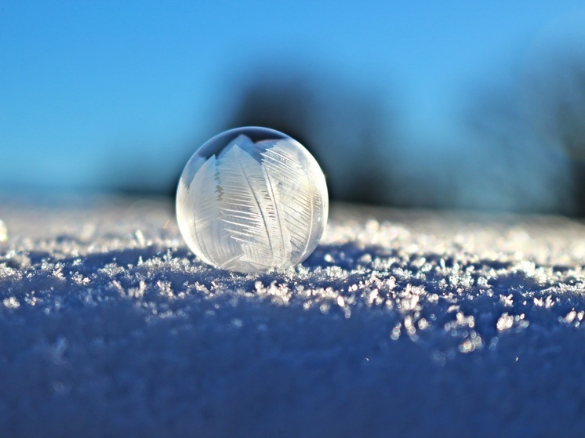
Query: What's the range from the camera to the sphere (cm)?
Result: 21.2 centimetres from the camera.
Query: distance camera point <209, 170>
Use cm.
Result: Maybe 21.6 centimetres.
Query: what depth is point <258, 153> at
Use cm.
Result: Depth: 21.5 centimetres.
Query: If I'm looking through this camera, how far away is point <25, 341> (cm)?
Result: The depth is 17.2 centimetres.
Query: distance camera point <395, 318>
Use cm.
Result: Approximately 18.1 centimetres.
